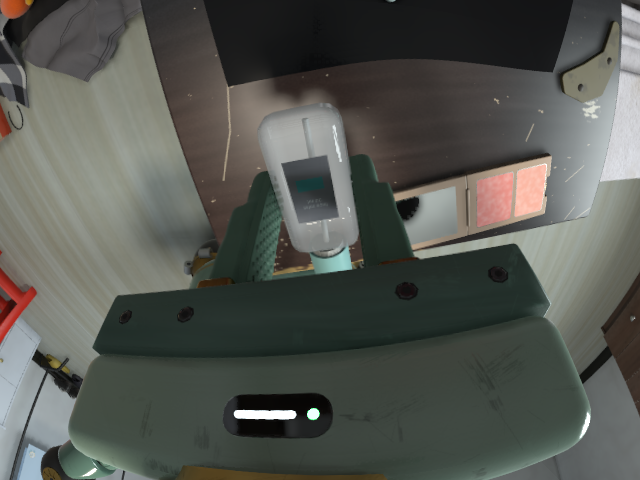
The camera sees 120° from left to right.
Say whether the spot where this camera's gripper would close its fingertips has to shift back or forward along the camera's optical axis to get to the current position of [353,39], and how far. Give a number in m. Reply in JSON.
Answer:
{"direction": "forward", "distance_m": 0.034}

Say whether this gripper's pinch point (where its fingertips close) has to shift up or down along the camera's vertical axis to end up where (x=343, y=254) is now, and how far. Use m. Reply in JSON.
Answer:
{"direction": "down", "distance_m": 0.038}

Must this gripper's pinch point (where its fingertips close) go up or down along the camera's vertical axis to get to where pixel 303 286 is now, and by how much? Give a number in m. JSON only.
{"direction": "down", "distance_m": 0.040}

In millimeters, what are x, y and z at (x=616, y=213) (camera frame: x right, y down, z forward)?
(1206, -108, 823)

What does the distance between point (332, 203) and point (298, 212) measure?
1.6 centimetres

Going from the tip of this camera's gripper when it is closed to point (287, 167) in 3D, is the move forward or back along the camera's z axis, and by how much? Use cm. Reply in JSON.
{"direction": "back", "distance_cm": 2.7}

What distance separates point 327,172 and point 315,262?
0.186 feet

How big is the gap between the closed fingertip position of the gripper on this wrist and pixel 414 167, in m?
0.135

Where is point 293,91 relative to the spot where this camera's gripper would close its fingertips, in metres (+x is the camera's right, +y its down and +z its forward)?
(-0.017, -0.081, 0.059)

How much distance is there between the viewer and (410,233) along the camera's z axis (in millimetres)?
286

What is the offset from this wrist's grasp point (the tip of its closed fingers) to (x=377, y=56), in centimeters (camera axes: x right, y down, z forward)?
(4.4, -10.3, 4.1)

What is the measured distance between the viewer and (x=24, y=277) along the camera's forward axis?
104.2 cm

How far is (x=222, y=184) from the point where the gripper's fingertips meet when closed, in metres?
0.139

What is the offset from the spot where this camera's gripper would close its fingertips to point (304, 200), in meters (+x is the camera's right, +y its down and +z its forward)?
(-0.004, 0.013, -0.016)

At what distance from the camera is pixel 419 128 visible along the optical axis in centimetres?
22.7

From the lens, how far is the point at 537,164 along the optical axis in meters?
0.234

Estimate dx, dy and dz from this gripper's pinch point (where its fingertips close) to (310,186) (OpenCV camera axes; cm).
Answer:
(-0.1, 0.7, -2.1)

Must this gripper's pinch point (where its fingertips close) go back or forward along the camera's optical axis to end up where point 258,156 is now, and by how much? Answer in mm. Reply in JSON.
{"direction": "forward", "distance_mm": 93}

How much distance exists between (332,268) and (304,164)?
6.3cm

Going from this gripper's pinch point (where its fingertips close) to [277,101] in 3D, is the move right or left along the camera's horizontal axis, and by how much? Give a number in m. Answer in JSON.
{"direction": "left", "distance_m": 0.030}
